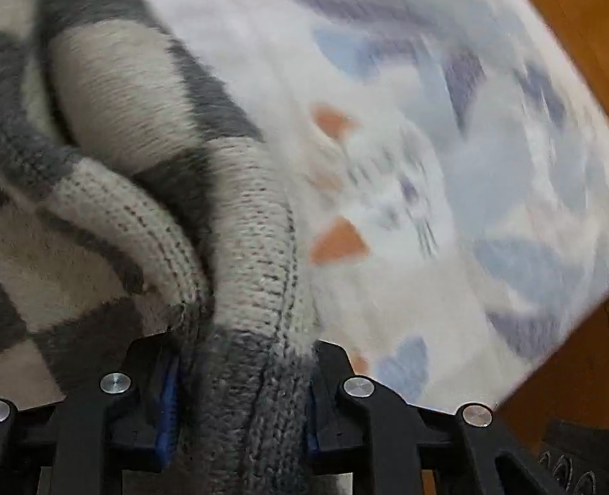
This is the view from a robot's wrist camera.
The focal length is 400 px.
Looking at this photo, what's the depth of the surface at (490, 309) (cm)?
Answer: 44.0
What is the Euclidean distance between the surface at (548, 16) and the surface at (457, 77) (cm)?
Answer: 55.8
How much more distant from the viewpoint is the surface at (507, 88) than the surface at (333, 236) (cm)?
Answer: 20.4
